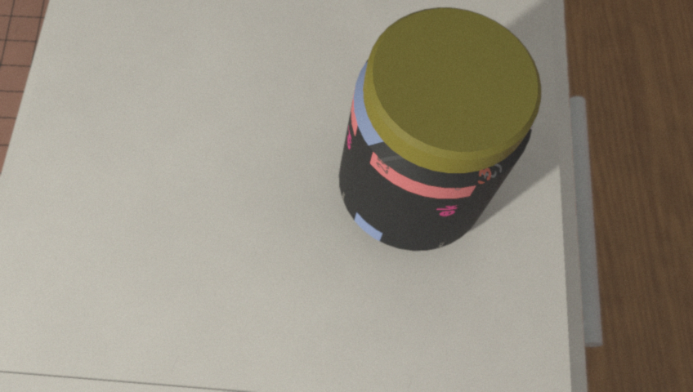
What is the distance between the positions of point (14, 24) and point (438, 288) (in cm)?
38.9

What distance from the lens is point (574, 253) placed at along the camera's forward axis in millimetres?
361

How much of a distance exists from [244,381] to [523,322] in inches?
4.90

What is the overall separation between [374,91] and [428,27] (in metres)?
0.04

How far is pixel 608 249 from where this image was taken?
1.49 metres

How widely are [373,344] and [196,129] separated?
0.13 meters

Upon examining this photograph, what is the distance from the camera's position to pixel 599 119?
63.23 inches

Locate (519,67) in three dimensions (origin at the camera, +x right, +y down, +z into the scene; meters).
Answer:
(0.063, -0.047, 0.273)

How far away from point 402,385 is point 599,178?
1.33m

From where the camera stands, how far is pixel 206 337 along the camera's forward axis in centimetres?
31.9

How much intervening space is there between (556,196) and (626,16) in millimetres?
1524

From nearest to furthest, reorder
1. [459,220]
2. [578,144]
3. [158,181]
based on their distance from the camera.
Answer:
[459,220]
[158,181]
[578,144]

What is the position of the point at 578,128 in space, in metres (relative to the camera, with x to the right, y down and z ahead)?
(0.142, -0.041, 0.460)

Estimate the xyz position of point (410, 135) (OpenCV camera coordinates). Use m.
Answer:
(0.022, -0.021, 0.257)

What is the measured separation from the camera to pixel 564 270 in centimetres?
34.6

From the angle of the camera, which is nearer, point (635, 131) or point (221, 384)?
point (221, 384)

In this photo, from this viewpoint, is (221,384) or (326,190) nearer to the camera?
(221,384)

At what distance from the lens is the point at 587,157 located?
45.3 cm

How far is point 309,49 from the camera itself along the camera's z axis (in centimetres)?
38.1

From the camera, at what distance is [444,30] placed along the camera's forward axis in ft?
0.91

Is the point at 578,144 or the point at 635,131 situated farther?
the point at 635,131

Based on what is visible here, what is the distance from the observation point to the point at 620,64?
5.473ft

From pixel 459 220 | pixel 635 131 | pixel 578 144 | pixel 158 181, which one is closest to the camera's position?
pixel 459 220
